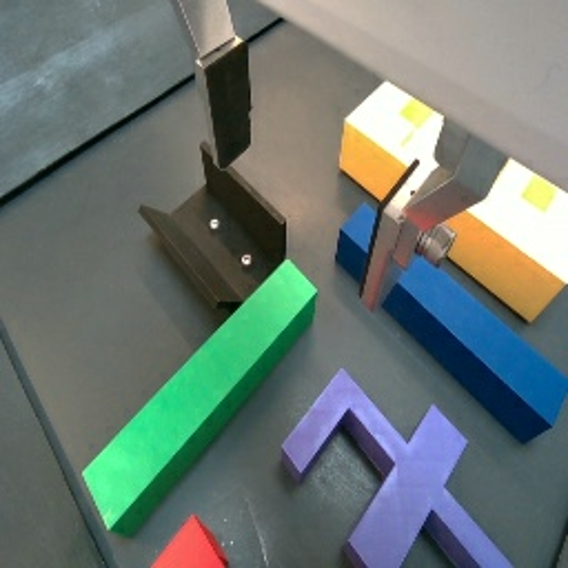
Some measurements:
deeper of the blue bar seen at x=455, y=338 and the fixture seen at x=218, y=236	The fixture
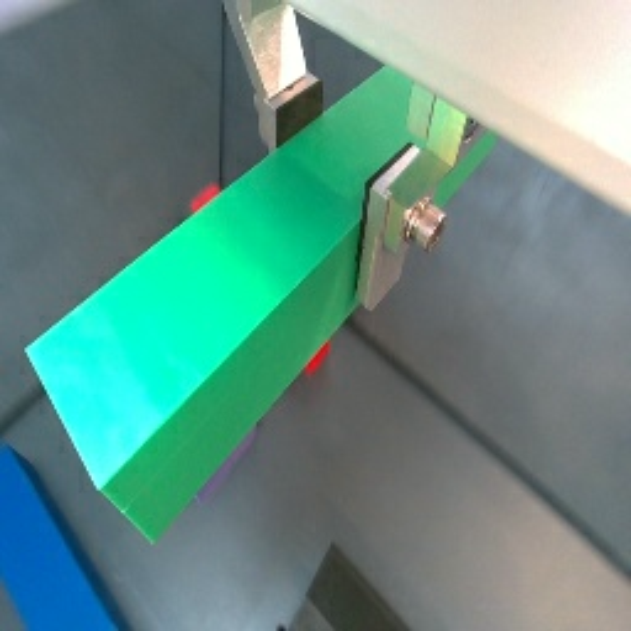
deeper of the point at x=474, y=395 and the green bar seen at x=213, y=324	The point at x=474, y=395
